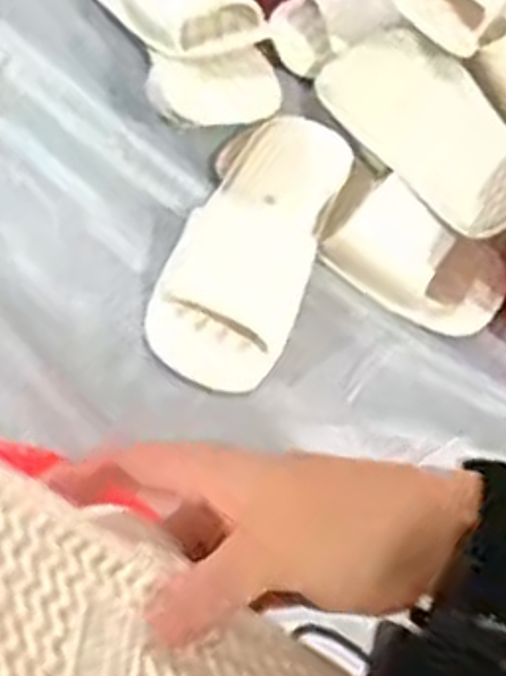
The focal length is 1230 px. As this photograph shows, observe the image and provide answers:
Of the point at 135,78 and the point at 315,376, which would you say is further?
the point at 135,78

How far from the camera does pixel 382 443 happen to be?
2.896 feet

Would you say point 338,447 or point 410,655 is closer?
point 410,655

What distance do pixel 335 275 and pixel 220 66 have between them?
0.202 m

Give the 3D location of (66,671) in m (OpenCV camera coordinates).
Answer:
(-0.062, 0.110, 0.405)

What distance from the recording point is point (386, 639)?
1.634 ft

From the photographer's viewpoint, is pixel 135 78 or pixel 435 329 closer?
pixel 435 329

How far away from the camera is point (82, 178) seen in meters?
1.008

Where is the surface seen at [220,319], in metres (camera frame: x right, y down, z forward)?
(-0.025, -0.014, 0.918)

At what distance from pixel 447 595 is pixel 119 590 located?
0.129 meters

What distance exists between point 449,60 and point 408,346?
0.816 feet

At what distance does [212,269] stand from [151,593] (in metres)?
0.509

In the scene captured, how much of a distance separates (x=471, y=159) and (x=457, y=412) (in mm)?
203

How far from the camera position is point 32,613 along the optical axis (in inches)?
16.14

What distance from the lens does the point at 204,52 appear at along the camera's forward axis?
1.059 m

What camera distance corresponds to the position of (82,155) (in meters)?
1.024

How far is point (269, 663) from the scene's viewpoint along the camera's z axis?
46.8cm

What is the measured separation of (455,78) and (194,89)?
8.37 inches

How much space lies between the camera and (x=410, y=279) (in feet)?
3.155

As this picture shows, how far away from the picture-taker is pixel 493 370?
930 mm

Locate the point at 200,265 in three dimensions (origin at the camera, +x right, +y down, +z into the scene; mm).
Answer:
(-40, -55, 936)

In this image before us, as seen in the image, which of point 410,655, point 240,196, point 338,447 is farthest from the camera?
point 240,196

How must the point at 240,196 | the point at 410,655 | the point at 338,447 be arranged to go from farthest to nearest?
the point at 240,196
the point at 338,447
the point at 410,655
